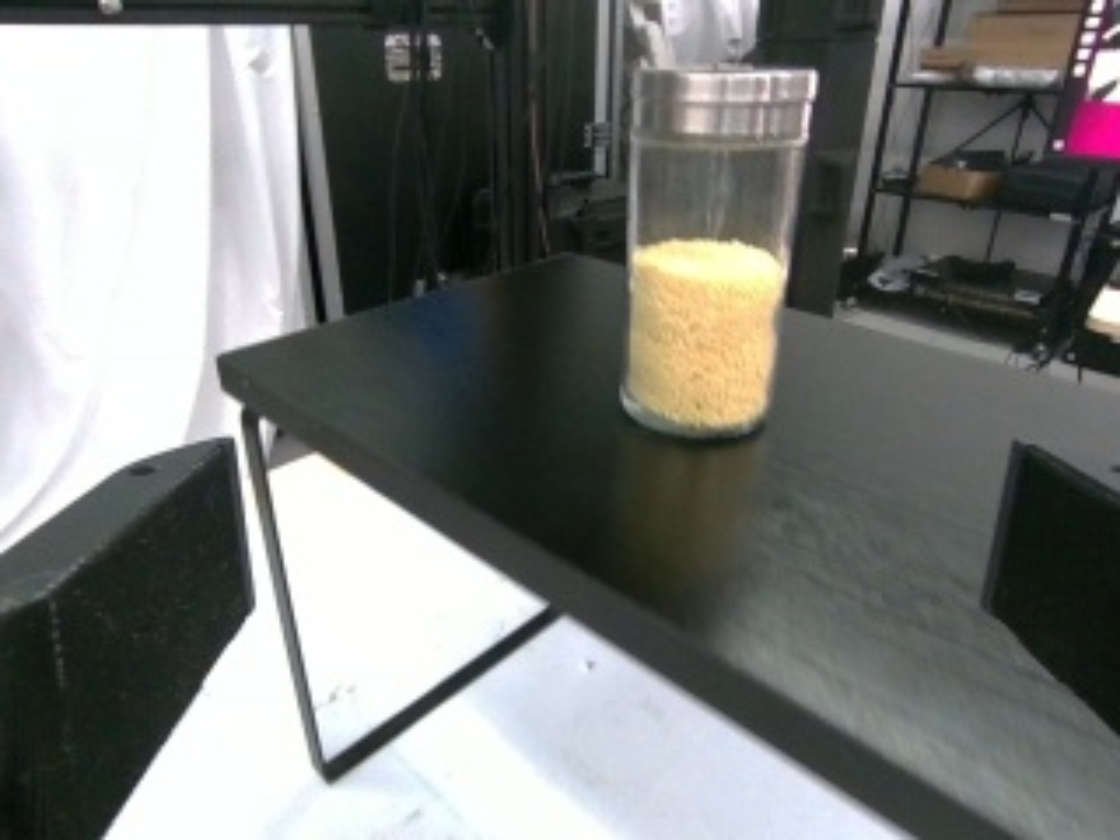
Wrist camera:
Need to know how long the brushed-metal lid seen at (743, 103) is before moving on.
Answer:
0.044 m
Teleop here, how wide is the brushed-metal lid seen at (743, 103) so I can set the jaws?
Answer:
0.015 m
What does the jar seen at (719, 141) measure across?
Answer:
0.044 m
Along whichever side is longest, how long is the jar seen at (719, 141)?
Answer:
0.100 m
